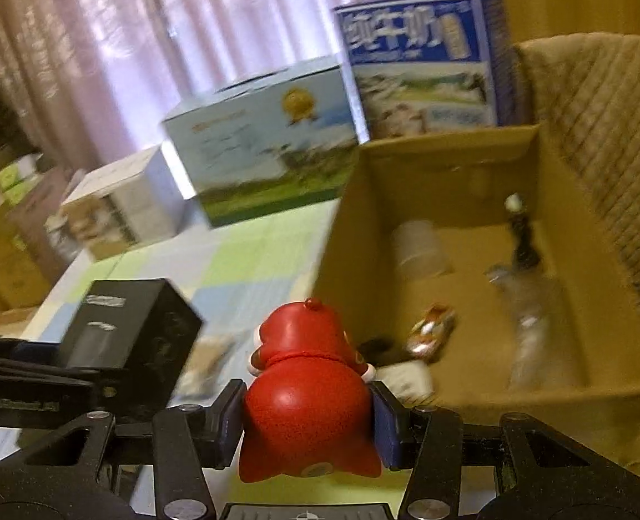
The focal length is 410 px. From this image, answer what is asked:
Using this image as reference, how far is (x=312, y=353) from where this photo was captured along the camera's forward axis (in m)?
0.130

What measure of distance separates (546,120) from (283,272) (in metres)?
0.455

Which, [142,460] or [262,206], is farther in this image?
[262,206]

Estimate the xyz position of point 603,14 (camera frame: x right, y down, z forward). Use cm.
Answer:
(45.7, -40.6, 46.4)

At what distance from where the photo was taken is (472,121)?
0.501 metres

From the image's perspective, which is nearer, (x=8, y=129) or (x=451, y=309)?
(x=451, y=309)

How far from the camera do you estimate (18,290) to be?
1186mm

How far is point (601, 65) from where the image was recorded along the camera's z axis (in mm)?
483

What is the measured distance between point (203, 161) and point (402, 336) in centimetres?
39.5

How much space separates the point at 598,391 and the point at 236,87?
0.588m

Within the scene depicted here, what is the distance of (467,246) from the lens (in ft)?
1.554

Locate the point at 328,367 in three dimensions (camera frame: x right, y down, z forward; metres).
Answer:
(0.003, 0.032, 0.122)

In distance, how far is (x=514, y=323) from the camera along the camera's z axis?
355 millimetres

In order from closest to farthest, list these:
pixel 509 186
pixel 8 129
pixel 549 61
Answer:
1. pixel 509 186
2. pixel 549 61
3. pixel 8 129

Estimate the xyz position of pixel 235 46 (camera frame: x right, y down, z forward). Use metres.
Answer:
(-0.302, -0.792, 1.367)

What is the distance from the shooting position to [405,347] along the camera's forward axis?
14.41 inches

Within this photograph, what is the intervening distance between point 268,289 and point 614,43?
0.653m

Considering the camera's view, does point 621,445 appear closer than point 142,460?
No

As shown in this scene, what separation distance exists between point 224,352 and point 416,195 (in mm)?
287

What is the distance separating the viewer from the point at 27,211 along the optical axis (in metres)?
1.134

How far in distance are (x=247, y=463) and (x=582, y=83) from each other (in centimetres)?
67.7

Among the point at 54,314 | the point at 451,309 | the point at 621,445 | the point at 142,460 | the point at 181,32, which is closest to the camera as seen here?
the point at 142,460

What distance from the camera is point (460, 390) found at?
0.329 meters
